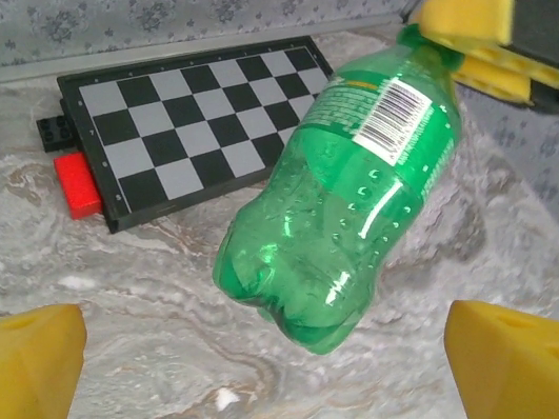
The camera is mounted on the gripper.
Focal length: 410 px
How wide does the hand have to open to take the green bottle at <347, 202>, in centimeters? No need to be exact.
roughly 6 cm
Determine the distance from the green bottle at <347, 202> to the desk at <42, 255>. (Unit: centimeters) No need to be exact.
Roughly 36 cm in a straight line.
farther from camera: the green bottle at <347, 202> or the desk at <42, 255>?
It's the desk.
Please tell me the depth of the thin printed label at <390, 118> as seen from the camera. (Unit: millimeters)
Close to 148 mm.
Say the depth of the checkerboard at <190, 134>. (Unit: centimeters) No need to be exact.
About 47 cm.
